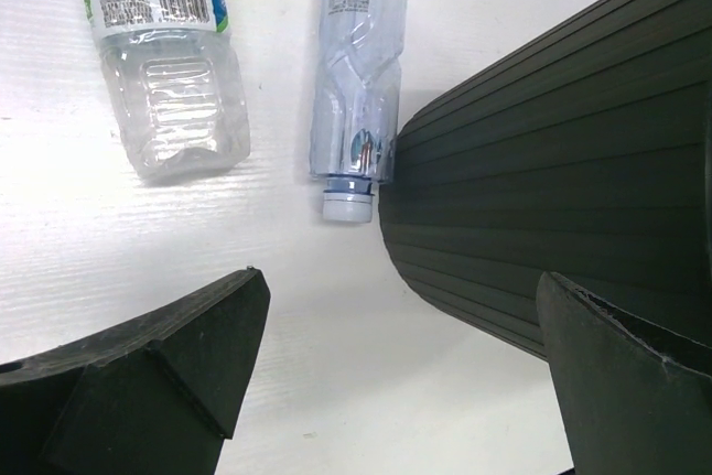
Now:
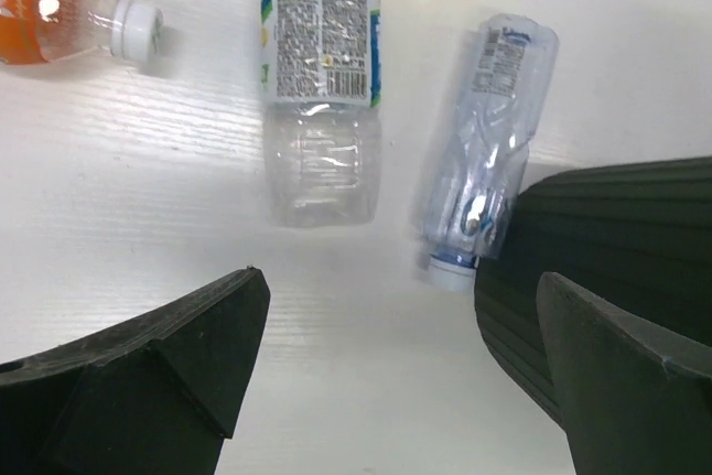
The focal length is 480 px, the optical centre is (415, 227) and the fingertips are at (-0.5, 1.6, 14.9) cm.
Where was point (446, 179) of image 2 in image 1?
[325, 114]
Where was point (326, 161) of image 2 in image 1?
[178, 95]
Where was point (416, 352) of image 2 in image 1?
[332, 299]
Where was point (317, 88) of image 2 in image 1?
[151, 14]
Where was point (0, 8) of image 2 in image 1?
out of view
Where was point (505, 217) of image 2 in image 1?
[391, 138]
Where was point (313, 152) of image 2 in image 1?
[162, 86]
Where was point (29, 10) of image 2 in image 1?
out of view
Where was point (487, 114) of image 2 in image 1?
[349, 34]
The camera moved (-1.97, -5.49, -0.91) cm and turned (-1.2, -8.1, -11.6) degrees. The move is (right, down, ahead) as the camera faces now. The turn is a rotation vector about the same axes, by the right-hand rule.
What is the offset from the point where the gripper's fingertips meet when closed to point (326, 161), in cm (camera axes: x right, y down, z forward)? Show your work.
Match in image 1: (178, 95)
Lens distortion: small
Corrected for the turn = (178, 95) rotated by (1.2, 8.1, 11.6) degrees = (286, 55)
Disparity in y = 55 - 161 = -106 px
Pixels from centre = 55 - 227 = -172 px
Depth = (focal length × move down - pixels from centre × move ahead) / disparity = (480 × (-5.49) - (-172) × (-0.91)) / (-106) = (-2635.2 - 156.52) / (-106) = -2791.72 / (-106) = 26.3 cm
Right of the camera = (x - centre x) × depth / focal length = (326 - 415) × 26.3 / 480 = -4.9 cm
Down from the camera = (y - centre y) × depth / focal length = (161 - 227) × 26.3 / 480 = -3.6 cm
From the fingertips = (right, down, depth) - fingertips = (-4.9, -3.6, 26.3) - (-0.5, 1.6, 14.9) = (-4.4, -5.2, 11.4) cm
If I closed now, would that point be between the fingertips? no
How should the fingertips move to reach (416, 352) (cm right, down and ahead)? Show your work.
Match in image 1: (332, 299)
Lens distortion: small
Corrected for the turn = (332, 299) rotated by (1.2, 8.1, 11.6) degrees = (389, 277)
Disparity in y = 277 - 352 = -75 px
Pixels from centre = 277 - 227 = 50 px
Depth = (focal length × move down - pixels from centre × move ahead) / disparity = (480 × (-5.49) - 50 × (-0.91)) / (-75) = (-2635.2 - (-45.5)) / (-75) = -2589.7 / (-75) = 34.5 cm
Right of the camera = (x - centre x) × depth / focal length = (416 - 415) × 34.5 / 480 = 0.1 cm
Down from the camera = (y - centre y) × depth / focal length = (352 - 227) × 34.5 / 480 = 9.0 cm
From the fingertips = (right, down, depth) - fingertips = (0.1, 9.0, 34.5) - (-0.5, 1.6, 14.9) = (0.6, 7.4, 19.6) cm
If I closed now, would that point be between the fingertips? no
